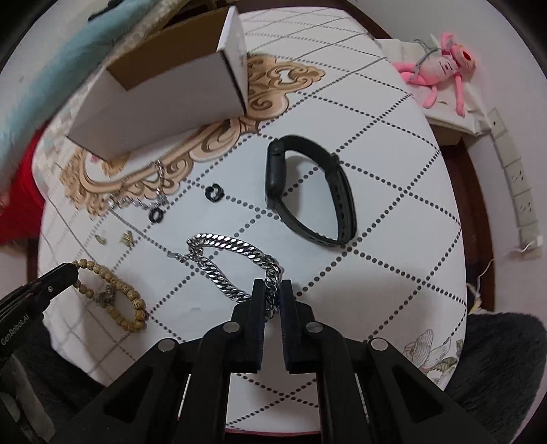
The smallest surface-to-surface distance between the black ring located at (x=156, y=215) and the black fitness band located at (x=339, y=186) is 9.0 cm.
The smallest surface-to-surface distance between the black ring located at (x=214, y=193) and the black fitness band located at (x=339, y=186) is 4.0 cm.
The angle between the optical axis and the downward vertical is 15 degrees.
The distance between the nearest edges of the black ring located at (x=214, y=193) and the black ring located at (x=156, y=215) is 4.0 cm.
